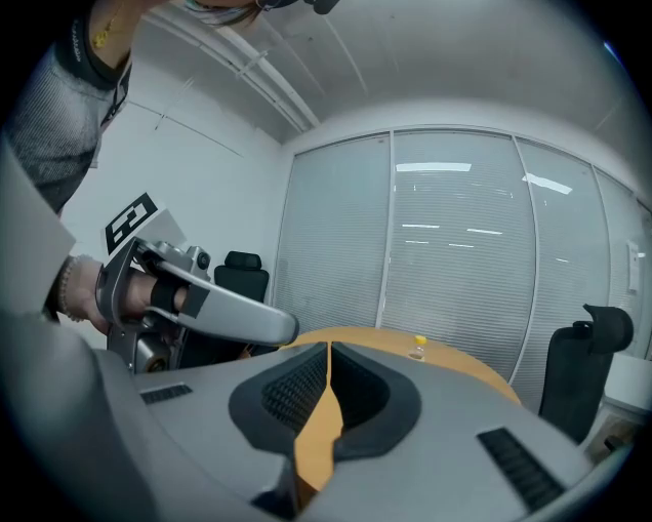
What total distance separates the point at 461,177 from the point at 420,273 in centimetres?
75.2

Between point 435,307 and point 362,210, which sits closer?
point 435,307

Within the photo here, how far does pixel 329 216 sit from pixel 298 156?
2.925 feet

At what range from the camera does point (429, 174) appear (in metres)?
0.918

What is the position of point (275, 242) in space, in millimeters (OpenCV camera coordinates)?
(-524, -191, 1550)

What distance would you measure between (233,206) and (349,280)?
126.1cm

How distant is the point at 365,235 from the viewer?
113.7 cm

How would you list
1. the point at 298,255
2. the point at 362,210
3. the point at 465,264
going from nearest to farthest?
the point at 465,264 → the point at 362,210 → the point at 298,255

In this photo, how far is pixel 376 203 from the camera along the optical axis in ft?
3.632

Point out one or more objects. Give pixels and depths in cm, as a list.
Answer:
- bottle (418,348): 44.6 cm

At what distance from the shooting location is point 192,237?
41.04 inches

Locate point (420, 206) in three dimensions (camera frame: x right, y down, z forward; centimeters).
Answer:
(65.9, -38.2, 94.7)

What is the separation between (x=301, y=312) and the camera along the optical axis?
136.4 cm

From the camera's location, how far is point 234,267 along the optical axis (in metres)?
1.321

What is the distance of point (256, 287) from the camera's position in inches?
55.46

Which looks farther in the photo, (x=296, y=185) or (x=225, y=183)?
(x=296, y=185)

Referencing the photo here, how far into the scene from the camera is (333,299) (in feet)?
4.010

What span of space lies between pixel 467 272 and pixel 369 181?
974 millimetres
